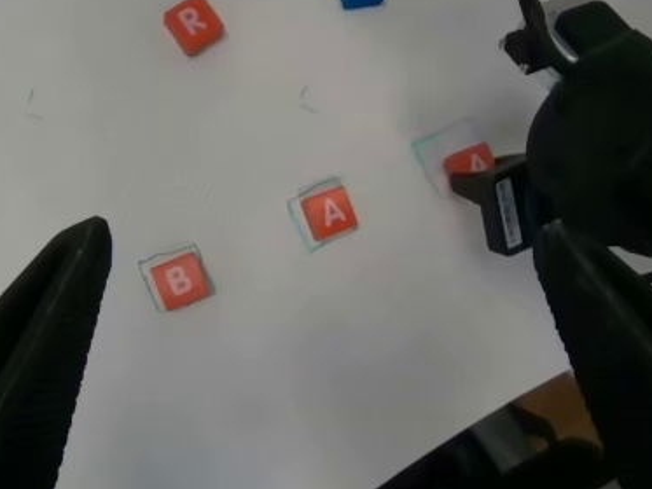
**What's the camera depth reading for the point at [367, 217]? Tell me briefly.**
About 0.415 m from the camera.

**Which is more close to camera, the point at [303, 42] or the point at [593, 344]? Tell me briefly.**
the point at [593, 344]

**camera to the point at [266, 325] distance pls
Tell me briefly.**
The camera is 0.385 m from the point at [266, 325].

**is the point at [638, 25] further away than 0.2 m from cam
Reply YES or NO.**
YES

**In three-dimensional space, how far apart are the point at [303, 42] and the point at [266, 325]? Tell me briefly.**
approx 0.206 m

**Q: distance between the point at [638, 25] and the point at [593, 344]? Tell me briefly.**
It comes to 0.499 m.

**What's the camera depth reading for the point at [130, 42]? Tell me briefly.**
The depth is 0.377 m.

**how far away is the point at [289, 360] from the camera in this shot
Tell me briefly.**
Roughly 0.387 m from the viewpoint.

